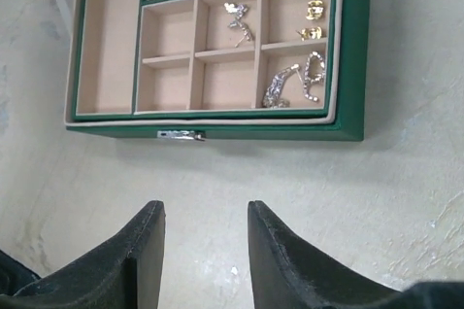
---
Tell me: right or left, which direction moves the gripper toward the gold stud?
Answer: right
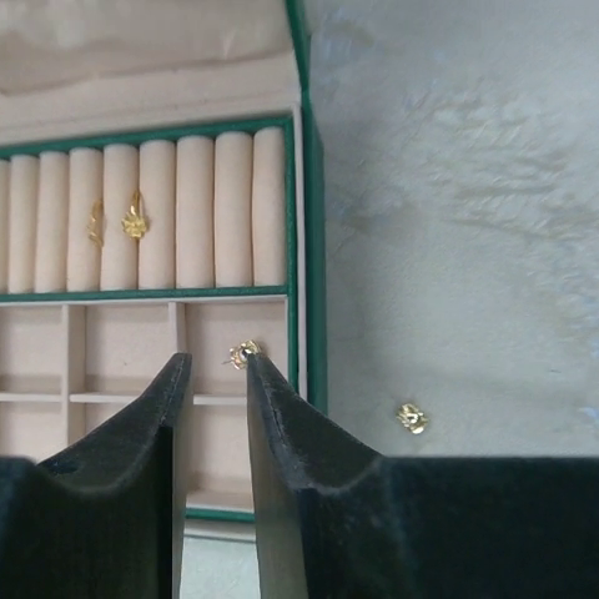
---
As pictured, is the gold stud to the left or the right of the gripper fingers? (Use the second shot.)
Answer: left
